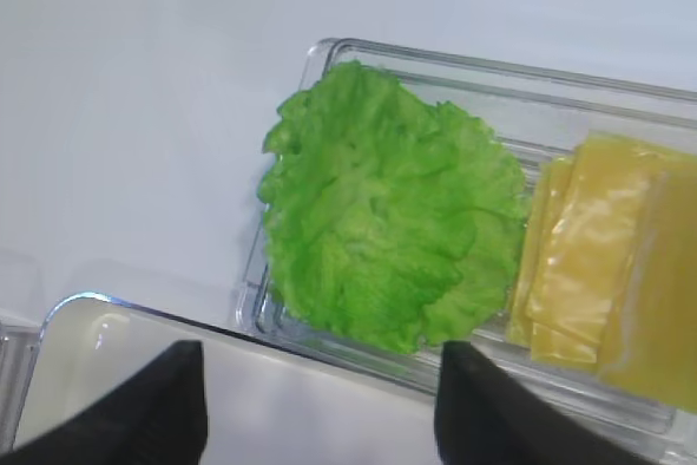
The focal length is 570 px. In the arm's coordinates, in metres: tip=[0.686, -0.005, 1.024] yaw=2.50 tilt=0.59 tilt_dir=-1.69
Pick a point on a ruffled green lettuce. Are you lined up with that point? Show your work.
Ruffled green lettuce: at (385, 254)
Where the gripper would land: (420, 358)
Error right in the picture ~ -0.012 m
Error up in the picture ~ 0.046 m
Picture right, in the arm's axes = (cos(yaw), sin(yaw)) = (cos(2.50), sin(2.50)) = (-0.801, 0.598)
Picture up, in the arm's axes = (-sin(yaw), cos(yaw)) = (-0.598, -0.801)
Move = error right * picture right + error up * picture up = -0.012 * (-0.801, 0.598) + 0.046 * (-0.598, -0.801) = (-0.018, -0.044) m
Goal = tip + move = (0.686, -0.005) + (-0.018, -0.044) = (0.668, -0.049) m
Length of the move = sqrt((-0.018)**2 + (-0.044)**2) = 0.048 m
Lined up (within 0.02 m)? 0.048 >= 0.02, so no
